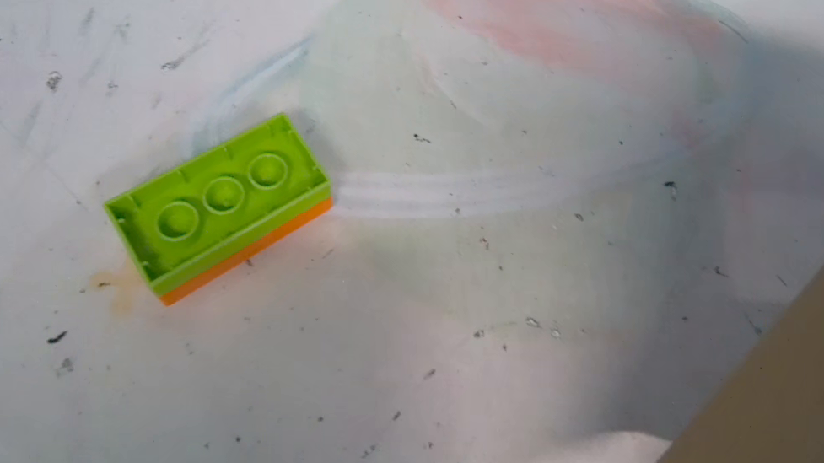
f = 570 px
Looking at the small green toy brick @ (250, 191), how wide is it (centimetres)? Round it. 4 centimetres
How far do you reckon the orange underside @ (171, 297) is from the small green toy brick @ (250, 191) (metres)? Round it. Close to 0.04 metres.
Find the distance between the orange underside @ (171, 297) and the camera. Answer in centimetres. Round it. Around 19 centimetres.
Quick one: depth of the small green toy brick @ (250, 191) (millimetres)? About 197 millimetres from the camera.
